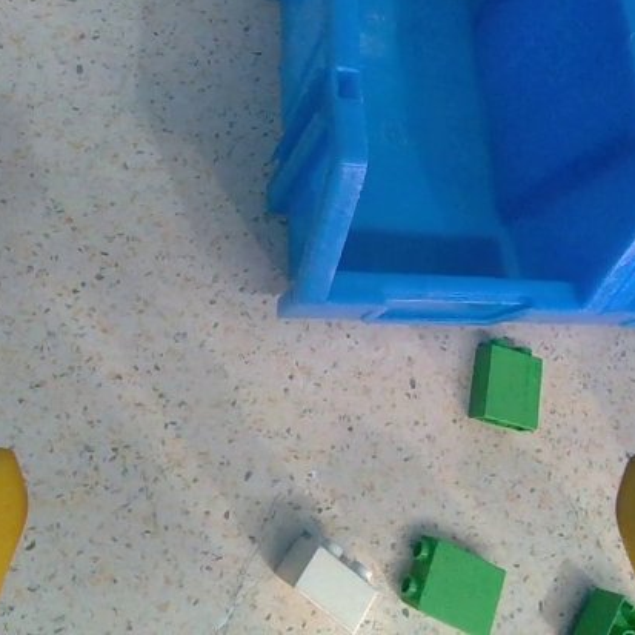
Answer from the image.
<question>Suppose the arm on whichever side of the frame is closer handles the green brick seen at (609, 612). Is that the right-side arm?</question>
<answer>Yes.</answer>
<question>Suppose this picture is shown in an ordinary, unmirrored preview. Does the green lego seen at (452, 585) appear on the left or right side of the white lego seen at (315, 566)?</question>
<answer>Right.</answer>
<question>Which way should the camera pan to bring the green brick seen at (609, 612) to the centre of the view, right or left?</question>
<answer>Right.</answer>
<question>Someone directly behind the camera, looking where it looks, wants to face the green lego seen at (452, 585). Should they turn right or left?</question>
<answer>Right.</answer>
